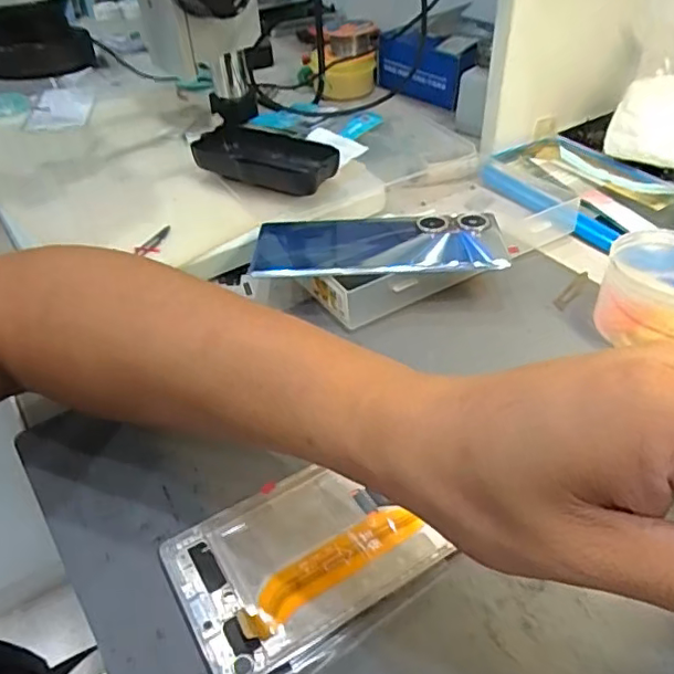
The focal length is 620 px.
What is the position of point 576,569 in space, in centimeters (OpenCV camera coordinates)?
(5.5, 5.3, 14.3)

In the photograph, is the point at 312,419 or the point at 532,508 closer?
the point at 532,508

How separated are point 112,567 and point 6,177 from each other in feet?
1.236

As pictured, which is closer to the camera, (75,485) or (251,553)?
(251,553)

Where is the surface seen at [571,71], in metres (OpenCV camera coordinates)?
(0.196, -0.222, 0.520)

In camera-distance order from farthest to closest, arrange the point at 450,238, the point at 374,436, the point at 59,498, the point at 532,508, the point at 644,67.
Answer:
the point at 644,67
the point at 450,238
the point at 59,498
the point at 374,436
the point at 532,508

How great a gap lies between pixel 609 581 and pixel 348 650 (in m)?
0.132

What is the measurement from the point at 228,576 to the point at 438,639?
0.295 feet

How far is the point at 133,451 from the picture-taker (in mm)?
321

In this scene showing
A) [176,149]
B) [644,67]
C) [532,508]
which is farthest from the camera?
[176,149]

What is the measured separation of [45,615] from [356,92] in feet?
3.275

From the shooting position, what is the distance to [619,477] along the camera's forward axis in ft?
0.434

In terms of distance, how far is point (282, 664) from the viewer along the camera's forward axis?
0.768 feet

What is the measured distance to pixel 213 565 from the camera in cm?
27.0

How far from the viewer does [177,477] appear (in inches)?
12.11

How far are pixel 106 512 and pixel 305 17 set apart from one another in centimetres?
77.3

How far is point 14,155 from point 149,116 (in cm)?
13.7

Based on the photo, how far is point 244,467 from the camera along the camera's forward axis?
1.014 ft

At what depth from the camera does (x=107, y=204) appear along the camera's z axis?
19.81 inches

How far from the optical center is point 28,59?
446 mm

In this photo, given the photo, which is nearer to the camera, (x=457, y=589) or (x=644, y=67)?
(x=457, y=589)

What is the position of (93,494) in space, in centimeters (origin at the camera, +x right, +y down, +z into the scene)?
(-11.8, 7.6, 30.2)

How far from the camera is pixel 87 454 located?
0.324 m
